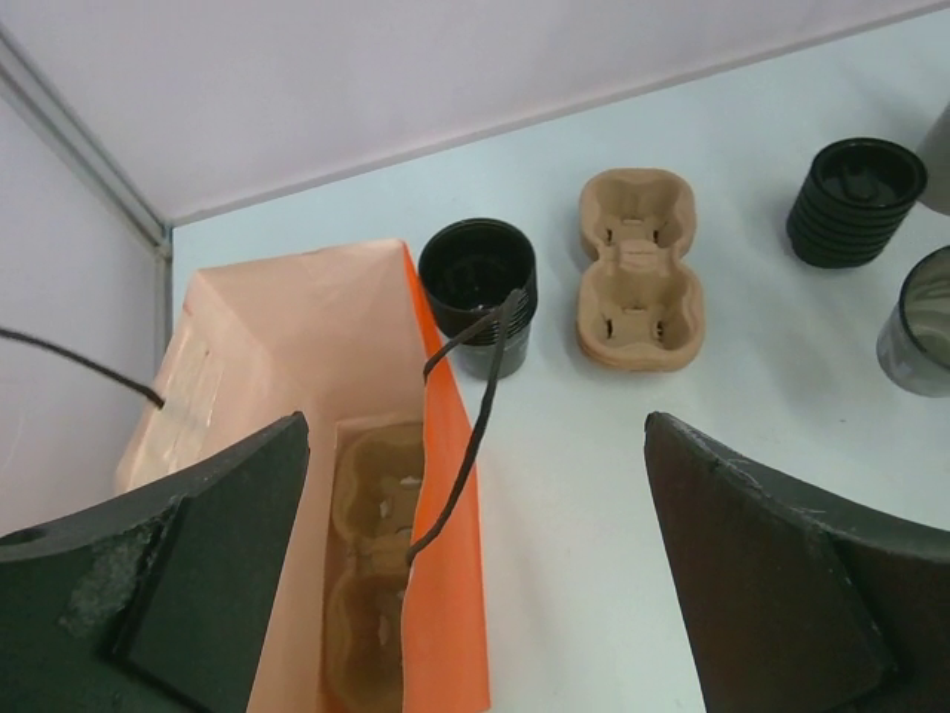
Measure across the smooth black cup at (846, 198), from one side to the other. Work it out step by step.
Physical size ≈ 8.9 cm
Opposite edges: (809, 174), (896, 231)
Size in the image = √((896 − 809)² + (231 − 174)²) = 104 px
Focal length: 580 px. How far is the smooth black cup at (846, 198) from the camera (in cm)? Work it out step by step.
Distance = focal length × physical size / size in the image = 580 × 8.9 / 104 = 49.6 cm
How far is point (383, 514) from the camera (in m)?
0.477
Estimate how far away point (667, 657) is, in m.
0.414
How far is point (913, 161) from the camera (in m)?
0.502
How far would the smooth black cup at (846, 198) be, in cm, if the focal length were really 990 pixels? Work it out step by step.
Distance = focal length × physical size / size in the image = 990 × 8.9 / 104 = 84.7 cm
